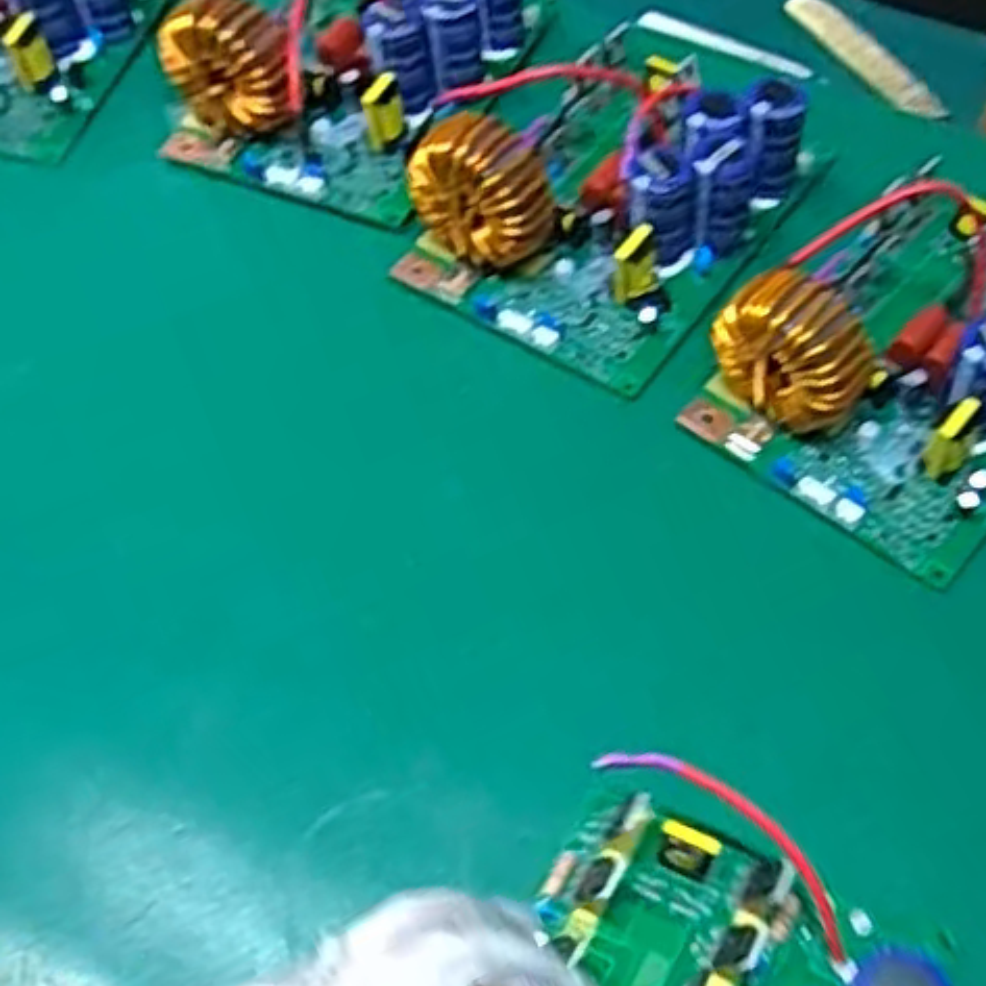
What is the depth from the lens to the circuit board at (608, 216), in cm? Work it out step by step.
Edges: (440, 110), (747, 268)
True span parallel to the image plane: about 16.5 cm
Span in pixels = sqrt((747 - 440)^2 + (268 - 110)^2) = 345 px
Focal length: about 1210 px
Depth = focal length * true span / span in pixels = 1210 * 16.5 / 345 = 57.9 cm
